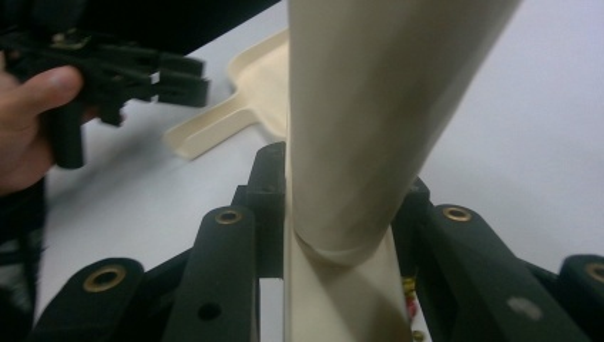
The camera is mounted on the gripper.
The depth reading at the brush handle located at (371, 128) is five centimetres.
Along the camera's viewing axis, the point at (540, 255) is fifteen centimetres out.
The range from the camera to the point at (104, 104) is twenty-three centimetres.
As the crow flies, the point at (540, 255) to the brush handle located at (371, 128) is fifteen centimetres.
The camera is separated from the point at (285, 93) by thirty centimetres.
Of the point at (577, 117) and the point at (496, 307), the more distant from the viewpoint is the point at (577, 117).
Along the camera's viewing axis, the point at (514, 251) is fifteen centimetres out.
